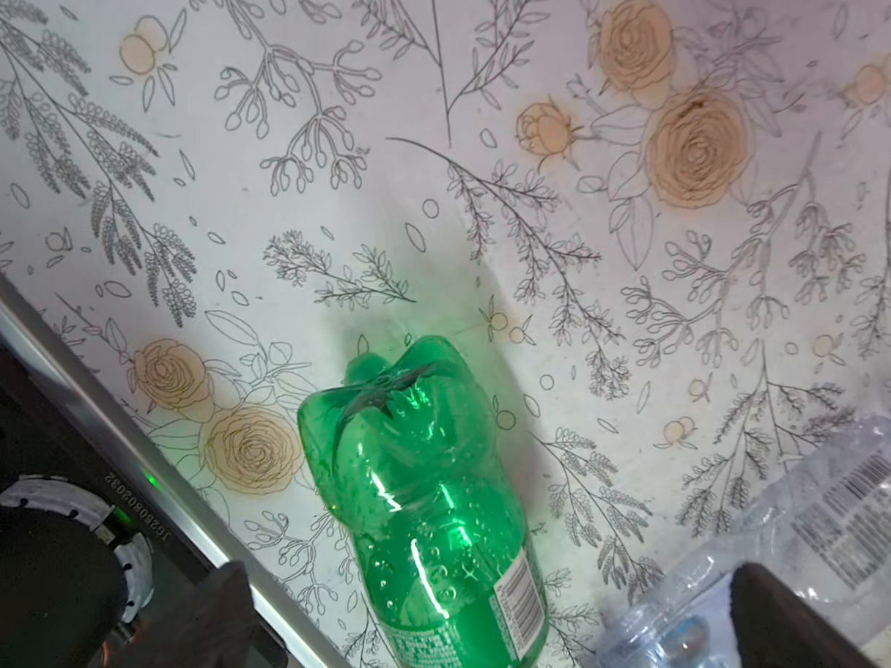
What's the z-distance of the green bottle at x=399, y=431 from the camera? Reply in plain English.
It's about 14.2 cm away.
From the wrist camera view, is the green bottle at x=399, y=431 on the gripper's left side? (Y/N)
Y.
